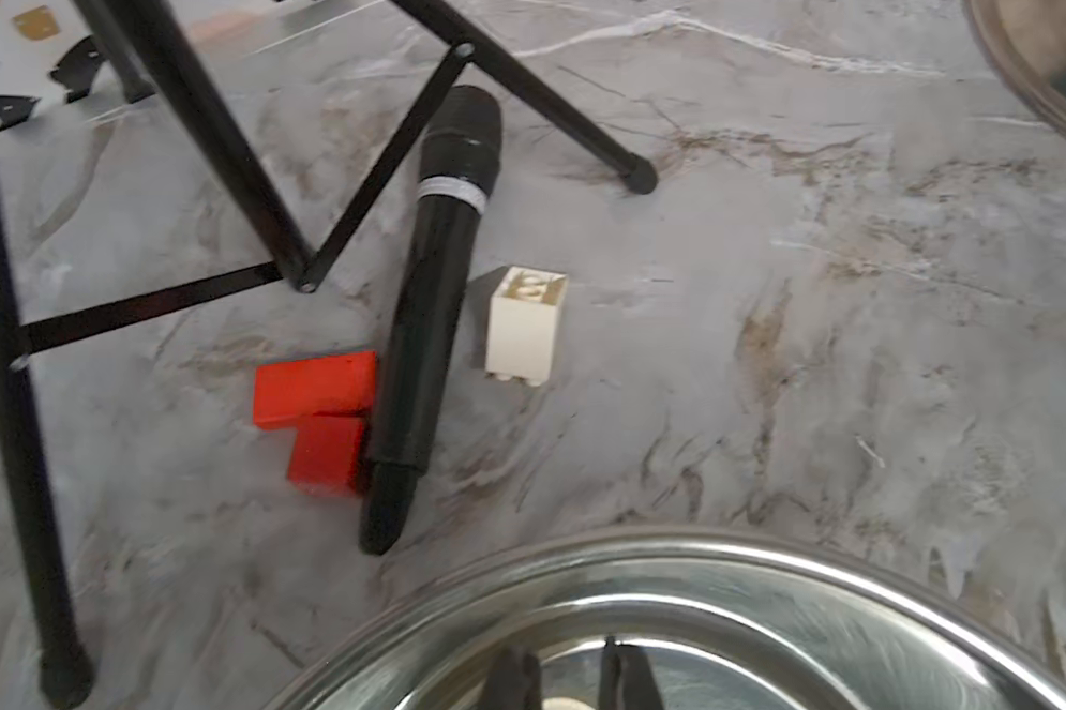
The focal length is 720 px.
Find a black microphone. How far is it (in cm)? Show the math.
Location: (462, 140)
Edge pixels: (388, 548), (472, 86)
Apparent size = √((472 - 388)² + (548 - 86)²) = 470 px
Actual size ≈ 22.8 cm
Distance = focal length · actual size / apparent size = 720 · 22.8 / 470 = 34.9 cm
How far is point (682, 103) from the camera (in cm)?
45.1
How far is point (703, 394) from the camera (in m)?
0.366
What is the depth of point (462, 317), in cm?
38.3
